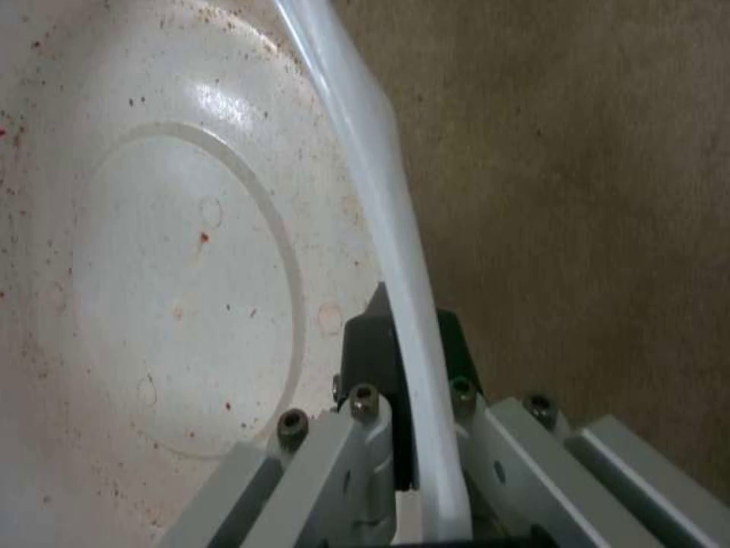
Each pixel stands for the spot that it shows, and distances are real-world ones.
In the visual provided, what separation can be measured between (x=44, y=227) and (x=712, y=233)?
799 mm

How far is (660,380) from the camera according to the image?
0.67 metres

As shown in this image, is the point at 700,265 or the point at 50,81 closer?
the point at 50,81

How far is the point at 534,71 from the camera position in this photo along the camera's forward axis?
627mm

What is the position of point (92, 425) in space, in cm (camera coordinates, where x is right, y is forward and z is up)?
(-12.9, 17.3, -5.1)

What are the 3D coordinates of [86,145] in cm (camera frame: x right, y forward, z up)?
(-12.2, 15.9, 4.4)

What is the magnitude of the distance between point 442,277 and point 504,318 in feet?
0.46

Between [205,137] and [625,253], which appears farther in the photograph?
[625,253]

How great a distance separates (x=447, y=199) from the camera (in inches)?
29.63

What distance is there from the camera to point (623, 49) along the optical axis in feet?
1.87

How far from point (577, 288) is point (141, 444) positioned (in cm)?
72.2

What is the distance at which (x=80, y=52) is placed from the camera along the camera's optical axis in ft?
0.49

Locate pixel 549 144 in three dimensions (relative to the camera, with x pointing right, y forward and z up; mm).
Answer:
(321, 649, 177)

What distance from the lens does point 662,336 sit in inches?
25.49

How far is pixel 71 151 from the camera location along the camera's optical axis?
159 millimetres

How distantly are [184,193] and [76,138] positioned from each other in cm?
5.0

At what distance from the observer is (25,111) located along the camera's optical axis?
0.496 ft

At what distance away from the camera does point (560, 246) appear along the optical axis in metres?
0.69

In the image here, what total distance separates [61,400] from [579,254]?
2.412 ft

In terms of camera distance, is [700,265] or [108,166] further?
[700,265]
